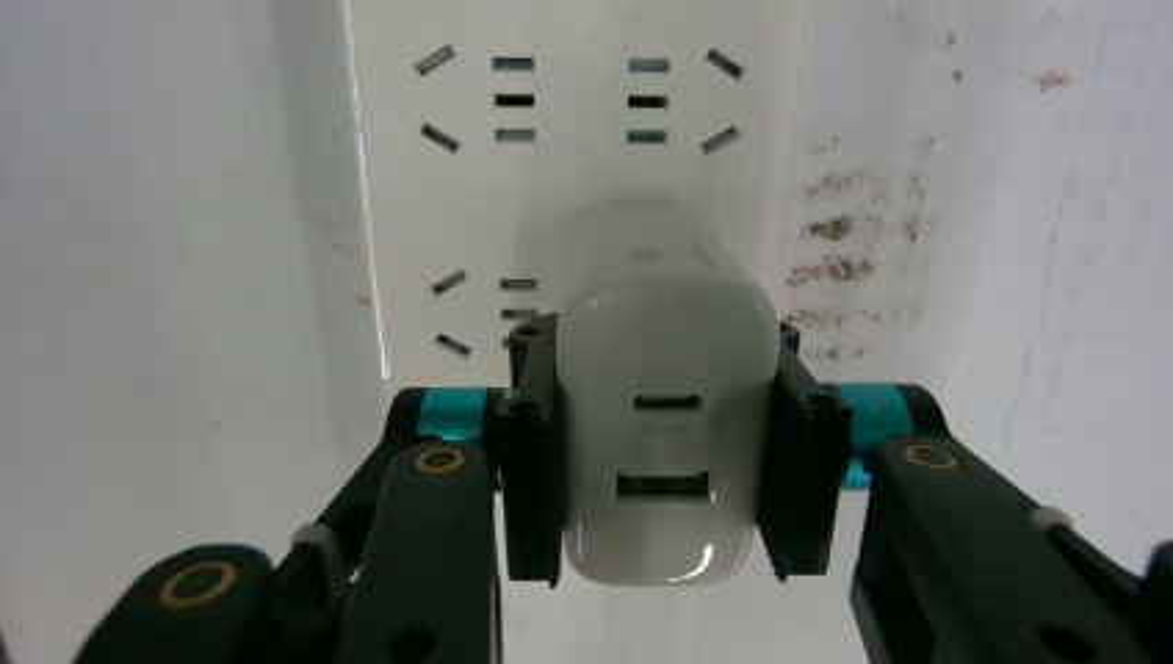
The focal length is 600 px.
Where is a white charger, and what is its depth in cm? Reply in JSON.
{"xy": [665, 427], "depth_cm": 8.5}
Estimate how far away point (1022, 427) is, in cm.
17.3
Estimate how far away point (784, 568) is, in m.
0.084
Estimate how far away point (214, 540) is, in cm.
17.5
